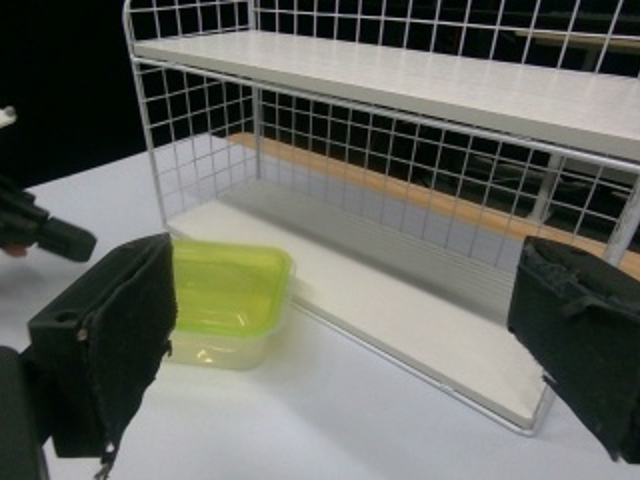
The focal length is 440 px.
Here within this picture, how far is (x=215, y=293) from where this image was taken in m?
0.385

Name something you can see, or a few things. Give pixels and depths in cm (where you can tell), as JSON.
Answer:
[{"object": "box", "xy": [227, 295], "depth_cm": 38.4}, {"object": "rack", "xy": [435, 151]}]

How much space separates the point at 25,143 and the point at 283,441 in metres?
0.849

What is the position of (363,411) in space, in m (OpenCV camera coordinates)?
(0.030, 0.119, 0.303)

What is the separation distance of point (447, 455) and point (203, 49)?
368 mm

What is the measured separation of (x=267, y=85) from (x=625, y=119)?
22.3cm

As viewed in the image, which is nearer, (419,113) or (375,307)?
(419,113)

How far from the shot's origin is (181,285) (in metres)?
0.389

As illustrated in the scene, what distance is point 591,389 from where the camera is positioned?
7.5cm

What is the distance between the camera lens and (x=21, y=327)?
356 mm

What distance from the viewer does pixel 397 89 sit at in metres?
0.269

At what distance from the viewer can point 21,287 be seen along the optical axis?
1.305 ft

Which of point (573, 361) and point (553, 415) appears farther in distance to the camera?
point (553, 415)

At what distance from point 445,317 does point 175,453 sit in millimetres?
228

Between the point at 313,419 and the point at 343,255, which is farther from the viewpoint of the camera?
the point at 343,255

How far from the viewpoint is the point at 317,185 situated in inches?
23.32

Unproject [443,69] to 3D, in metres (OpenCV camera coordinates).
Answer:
(0.092, -0.128, 0.329)

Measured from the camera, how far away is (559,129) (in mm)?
215
